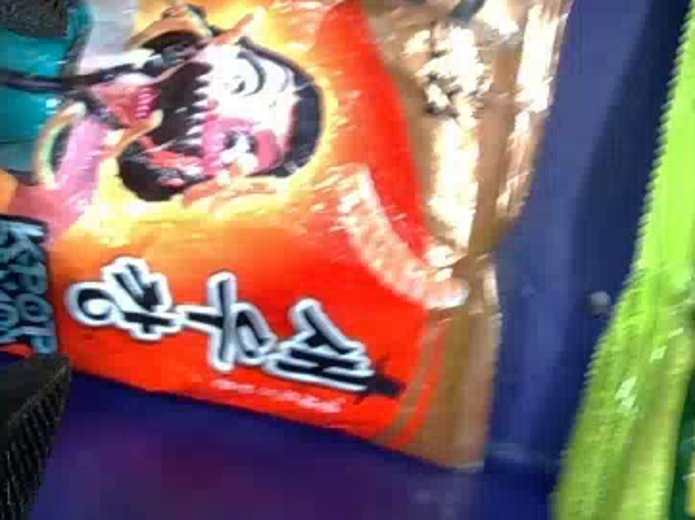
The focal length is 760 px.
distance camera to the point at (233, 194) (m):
0.216
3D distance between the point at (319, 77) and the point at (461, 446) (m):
0.121
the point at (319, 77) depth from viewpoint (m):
0.201
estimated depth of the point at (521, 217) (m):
0.235
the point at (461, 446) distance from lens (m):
0.239
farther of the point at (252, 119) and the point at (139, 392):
point at (139, 392)
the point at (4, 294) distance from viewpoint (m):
0.245
